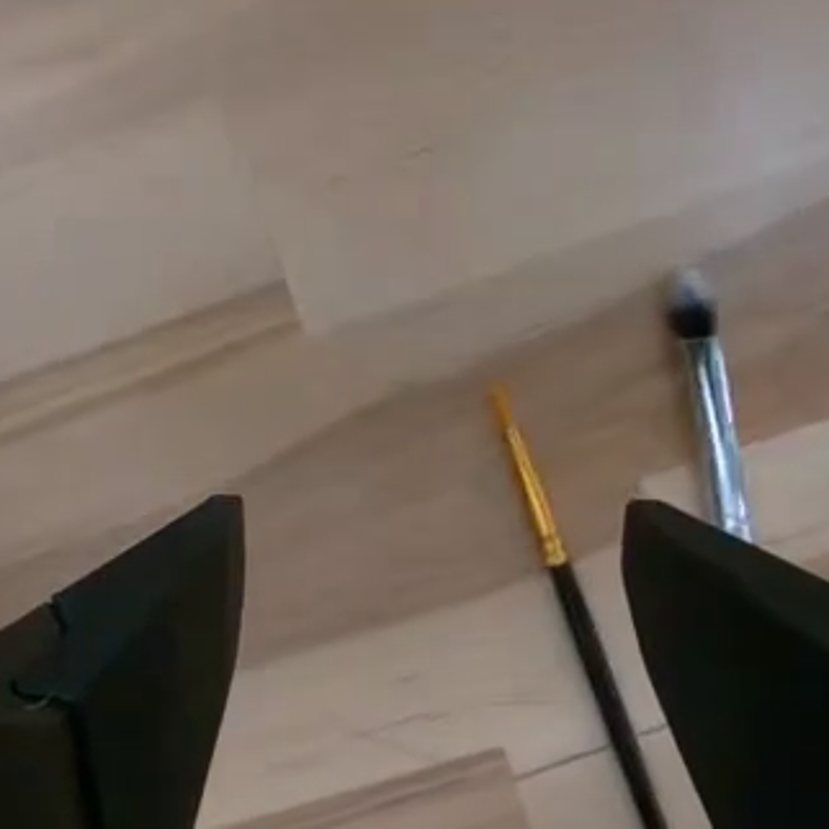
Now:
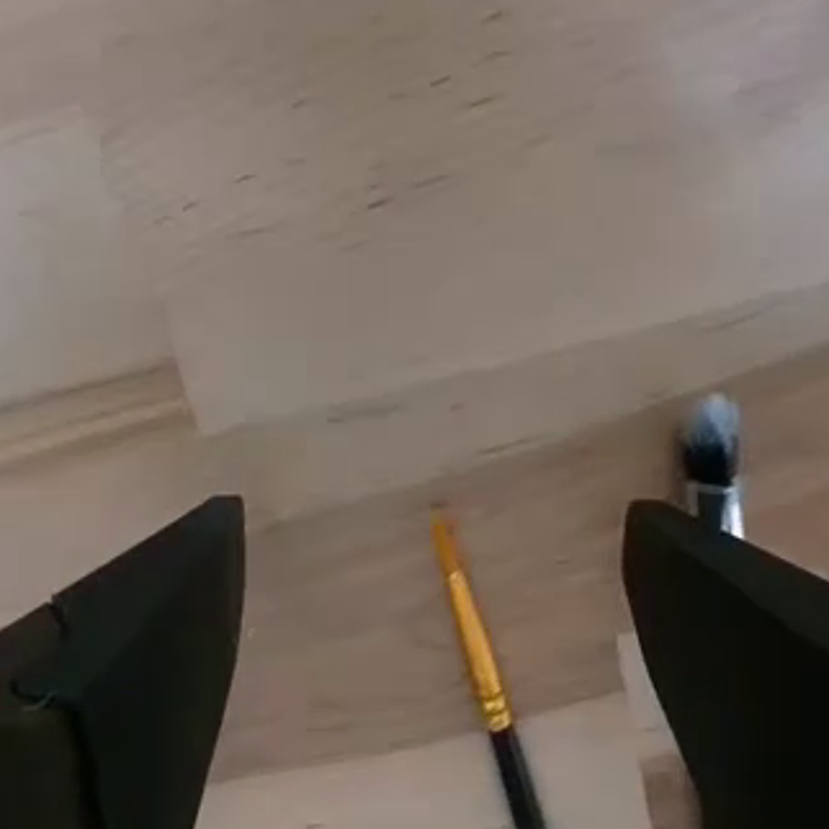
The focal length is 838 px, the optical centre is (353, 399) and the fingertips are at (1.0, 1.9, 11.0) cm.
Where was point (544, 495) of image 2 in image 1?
[575, 361]
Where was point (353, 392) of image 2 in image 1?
[421, 292]
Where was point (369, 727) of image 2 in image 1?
[451, 577]
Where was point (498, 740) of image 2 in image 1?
[558, 575]
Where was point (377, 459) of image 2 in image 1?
[442, 344]
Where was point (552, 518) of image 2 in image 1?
[582, 379]
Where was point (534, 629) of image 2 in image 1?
[579, 476]
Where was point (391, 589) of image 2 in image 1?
[460, 453]
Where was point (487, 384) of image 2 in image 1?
[521, 276]
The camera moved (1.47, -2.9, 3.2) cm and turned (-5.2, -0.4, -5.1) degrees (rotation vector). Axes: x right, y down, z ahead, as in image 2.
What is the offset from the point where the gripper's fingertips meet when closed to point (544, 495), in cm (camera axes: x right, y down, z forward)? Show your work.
Same point in image 1: (575, 361)
Lens distortion: small
Corrected for the turn = (575, 361) rotated by (5.2, 0.4, 5.1) degrees = (589, 305)
Shift in y = 305 - 495 = -190 px
Pixels from centre = 305 - 399 = -94 px
Depth = (focal length * move down - pixels from centre * move ahead) / shift = (838 * (-2.9) - (-94) * 3.2) / (-190) = (-2430.2 - (-300.8)) / (-190) = -2129.4 / (-190) = 11.2 cm
Right of the camera = (x - centre x) * depth / focal length = (544 - 353) * 11.2 / 838 = 2.6 cm
Down from the camera = (y - centre y) * depth / focal length = (495 - 399) * 11.2 / 838 = 1.3 cm
From the fingertips = (right, down, depth) - fingertips = (2.6, 1.3, 11.2) - (1.0, 1.9, 11.0) = (1.6, -0.6, 0.2) cm
Between the fingers? yes
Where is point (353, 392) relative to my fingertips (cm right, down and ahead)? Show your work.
Same point in image 1: (421, 292)
Lens distortion: small
Corrected for the turn = (421, 292) rotated by (5.2, 0.4, 5.1) degrees = (441, 220)
Shift in y = 220 - 392 = -172 px
Pixels from centre = 220 - 399 = -179 px
Depth = (focal length * move down - pixels from centre * move ahead) / shift = (838 * (-2.9) - (-179) * 3.2) / (-172) = (-2430.2 - (-572.8)) / (-172) = -1857.4 / (-172) = 10.8 cm
Right of the camera = (x - centre x) * depth / focal length = (353 - 353) * 10.8 / 838 = 0.0 cm
Down from the camera = (y - centre y) * depth / focal length = (392 - 399) * 10.8 / 838 = -0.1 cm
From the fingertips = (right, down, depth) - fingertips = (0.0, -0.1, 10.8) - (1.0, 1.9, 11.0) = (-1.0, -2.0, -0.2) cm
Between the fingers? no
